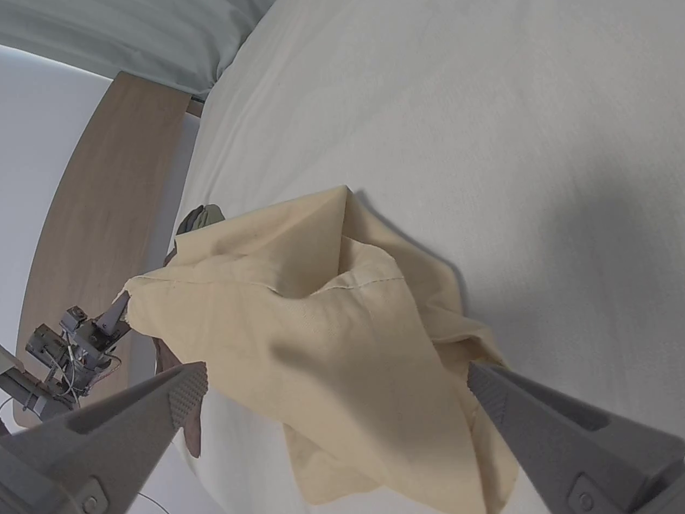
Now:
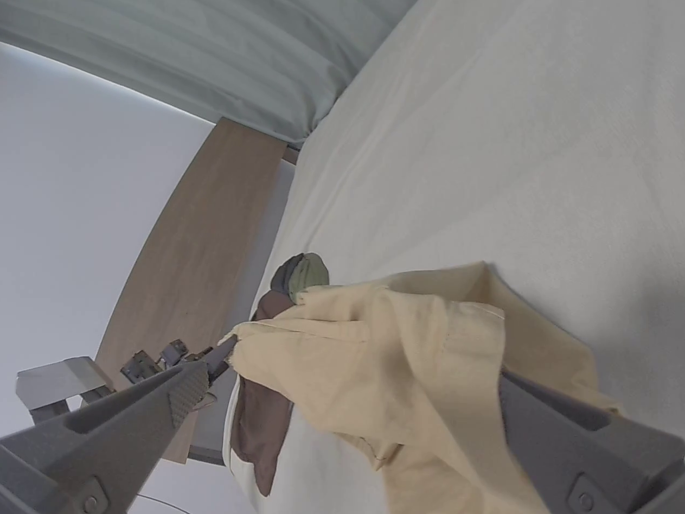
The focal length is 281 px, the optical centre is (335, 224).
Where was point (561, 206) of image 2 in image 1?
[428, 123]
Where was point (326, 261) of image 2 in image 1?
[223, 210]
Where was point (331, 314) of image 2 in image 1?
[195, 257]
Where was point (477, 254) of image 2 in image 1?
[342, 181]
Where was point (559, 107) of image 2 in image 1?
[435, 28]
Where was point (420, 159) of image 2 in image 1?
[305, 94]
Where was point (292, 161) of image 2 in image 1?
[196, 114]
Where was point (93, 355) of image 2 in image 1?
[13, 346]
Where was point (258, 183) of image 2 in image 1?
[161, 140]
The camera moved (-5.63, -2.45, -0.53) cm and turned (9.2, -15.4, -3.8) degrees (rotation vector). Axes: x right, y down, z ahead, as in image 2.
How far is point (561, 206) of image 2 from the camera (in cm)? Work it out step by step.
Match in image 1: (428, 123)
Lens distortion: too large to triangulate
Estimated depth ≈ 18.9 cm
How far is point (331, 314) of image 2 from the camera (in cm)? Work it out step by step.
Match in image 1: (195, 257)
Lens distortion: too large to triangulate
Estimated depth ≈ 28.1 cm
